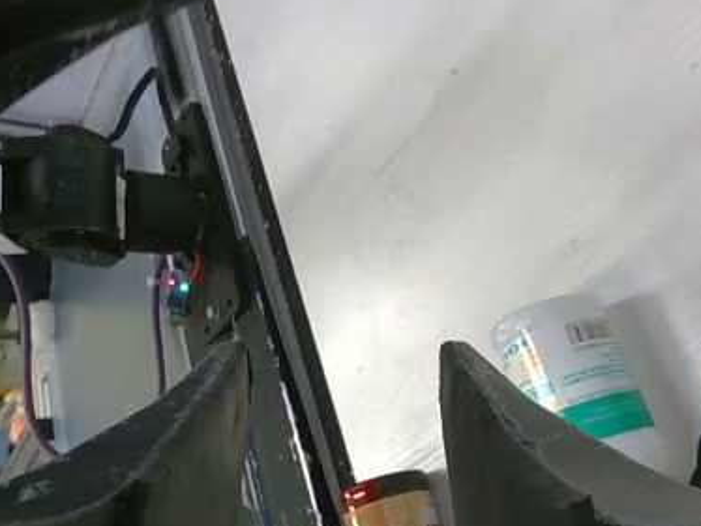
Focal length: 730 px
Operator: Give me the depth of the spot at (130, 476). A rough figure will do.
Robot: 8 centimeters
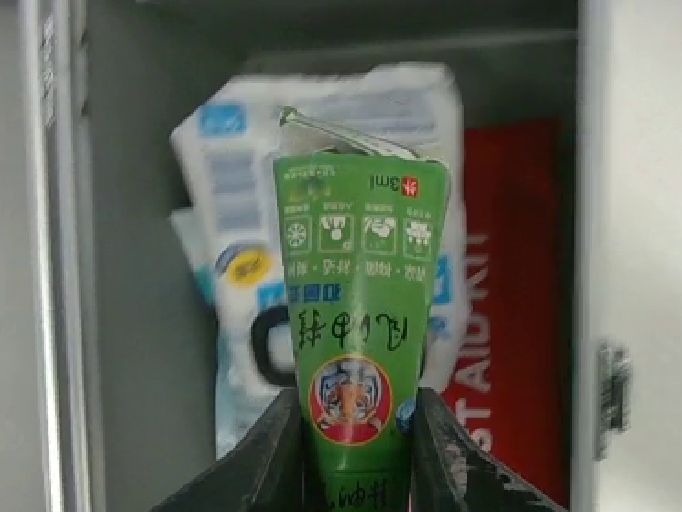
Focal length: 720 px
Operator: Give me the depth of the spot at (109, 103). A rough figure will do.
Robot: 24 centimeters
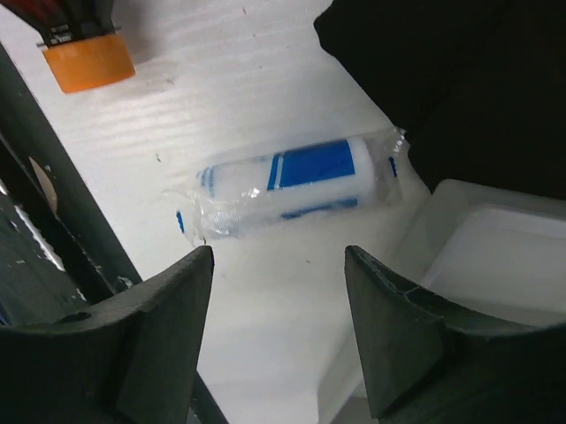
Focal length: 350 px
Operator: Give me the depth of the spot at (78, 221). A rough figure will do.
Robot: 21 centimeters
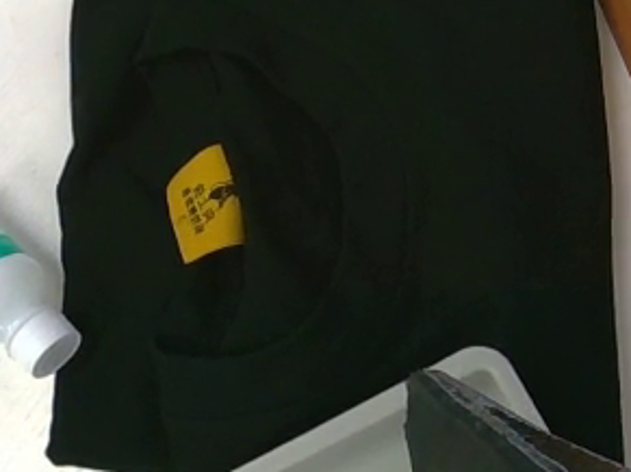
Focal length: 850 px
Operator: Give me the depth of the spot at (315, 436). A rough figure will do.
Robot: 30 centimeters
